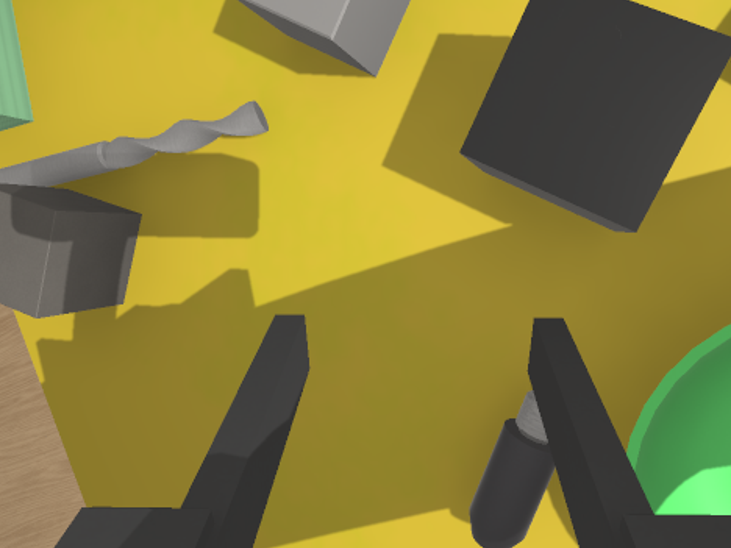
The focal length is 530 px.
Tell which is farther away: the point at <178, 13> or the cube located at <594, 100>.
the point at <178, 13>

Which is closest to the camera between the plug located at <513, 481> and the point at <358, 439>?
the plug located at <513, 481>

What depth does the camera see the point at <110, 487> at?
about 242 millimetres

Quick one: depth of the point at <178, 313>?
about 223 millimetres

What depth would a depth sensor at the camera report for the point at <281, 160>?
about 201 millimetres

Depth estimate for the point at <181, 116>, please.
about 215 millimetres

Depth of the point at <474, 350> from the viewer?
about 181 millimetres

